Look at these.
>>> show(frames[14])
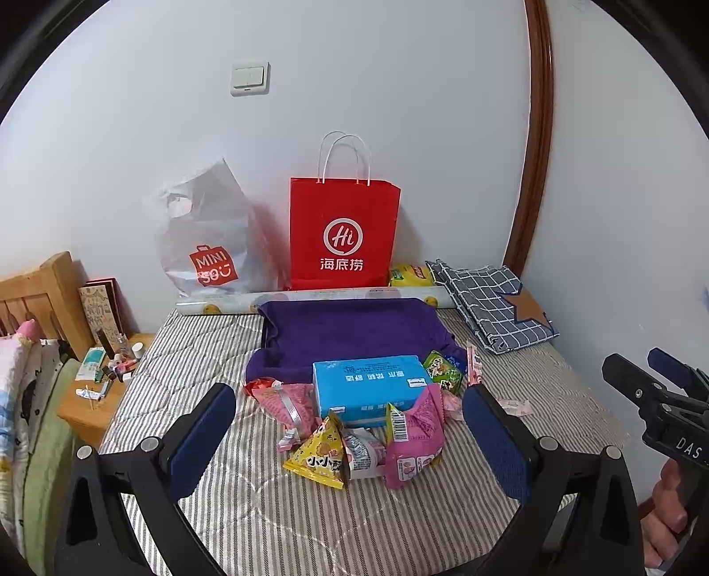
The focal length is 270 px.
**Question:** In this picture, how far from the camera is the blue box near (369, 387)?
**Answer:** Maybe 329 mm.

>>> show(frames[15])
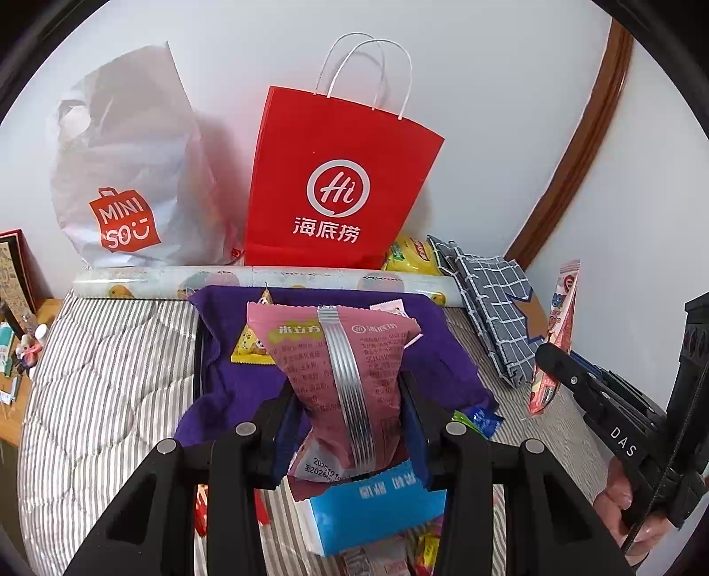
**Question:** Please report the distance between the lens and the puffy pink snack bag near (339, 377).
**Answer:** 95 mm, roughly.

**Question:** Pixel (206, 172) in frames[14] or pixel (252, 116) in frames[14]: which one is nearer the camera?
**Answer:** pixel (206, 172) in frames[14]

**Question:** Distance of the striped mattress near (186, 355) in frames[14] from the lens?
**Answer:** I'd estimate 426 mm.

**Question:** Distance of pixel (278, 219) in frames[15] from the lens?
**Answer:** Roughly 347 mm from the viewpoint.

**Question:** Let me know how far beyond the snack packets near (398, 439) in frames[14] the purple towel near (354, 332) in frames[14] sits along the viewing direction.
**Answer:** 261 mm, approximately.

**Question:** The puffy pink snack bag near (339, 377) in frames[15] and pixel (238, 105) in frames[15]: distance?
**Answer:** It's about 399 mm.

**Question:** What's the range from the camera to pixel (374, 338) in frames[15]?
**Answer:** The camera is 108 mm from pixel (374, 338) in frames[15].

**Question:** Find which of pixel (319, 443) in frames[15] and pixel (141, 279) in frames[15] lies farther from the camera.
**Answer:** I think pixel (141, 279) in frames[15].

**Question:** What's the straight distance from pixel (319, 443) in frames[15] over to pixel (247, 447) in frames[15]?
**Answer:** 35 mm or so.

